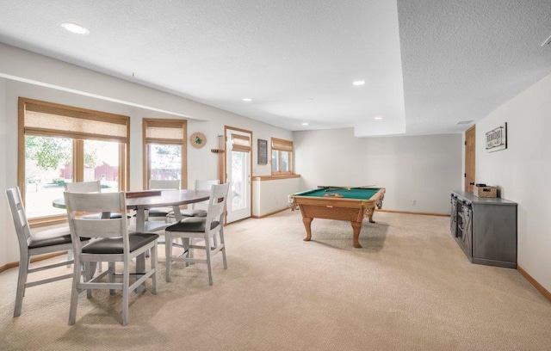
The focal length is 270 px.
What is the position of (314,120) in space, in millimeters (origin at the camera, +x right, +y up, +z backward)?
(929, 1317, -6301)

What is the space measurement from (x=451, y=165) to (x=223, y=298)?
6.37 m

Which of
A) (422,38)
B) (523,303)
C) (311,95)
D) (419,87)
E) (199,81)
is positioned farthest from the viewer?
(311,95)

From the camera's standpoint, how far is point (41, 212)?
360 centimetres

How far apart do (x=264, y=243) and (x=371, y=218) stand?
2.68 meters

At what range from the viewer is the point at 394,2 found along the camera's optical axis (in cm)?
178

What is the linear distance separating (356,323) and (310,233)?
2.32m

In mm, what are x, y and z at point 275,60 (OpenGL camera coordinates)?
(5, 1217, -2812)

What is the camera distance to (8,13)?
78.2 inches

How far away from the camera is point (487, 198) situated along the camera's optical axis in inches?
143

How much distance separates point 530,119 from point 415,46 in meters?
2.00

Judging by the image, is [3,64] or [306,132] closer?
[3,64]

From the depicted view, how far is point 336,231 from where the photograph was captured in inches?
192

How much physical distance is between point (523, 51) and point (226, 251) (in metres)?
3.70

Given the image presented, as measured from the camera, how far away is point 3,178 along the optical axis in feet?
9.91

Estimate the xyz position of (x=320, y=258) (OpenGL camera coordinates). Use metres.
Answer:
(0.60, -1.10, -3.50)

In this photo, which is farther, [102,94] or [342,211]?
[342,211]

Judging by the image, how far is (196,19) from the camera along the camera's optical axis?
6.68 feet

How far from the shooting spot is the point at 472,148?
17.9ft

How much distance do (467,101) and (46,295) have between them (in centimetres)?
522

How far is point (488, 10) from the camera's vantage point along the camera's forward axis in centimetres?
147

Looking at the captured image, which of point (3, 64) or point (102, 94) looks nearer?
point (3, 64)

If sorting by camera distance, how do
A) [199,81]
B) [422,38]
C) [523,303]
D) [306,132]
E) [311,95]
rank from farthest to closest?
[306,132] → [311,95] → [199,81] → [523,303] → [422,38]
